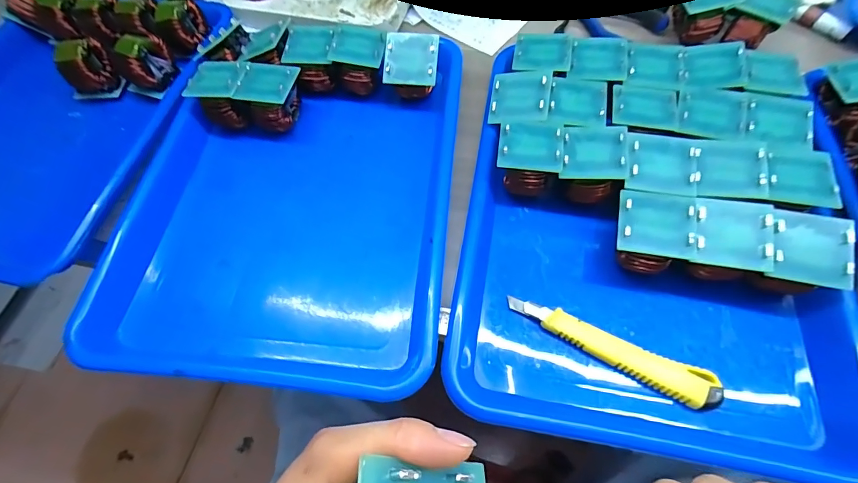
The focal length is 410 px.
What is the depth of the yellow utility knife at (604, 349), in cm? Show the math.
Edges: (511, 296), (722, 401)
Physical span parallel to the image plane ~ 15.5 cm
Span in pixels = sqrt((722 - 511)**2 + (401 - 296)**2) = 236 px
Distance from the camera = focal length * physical span / span in pixels = 410 * 15.5 / 236 = 26.9 cm
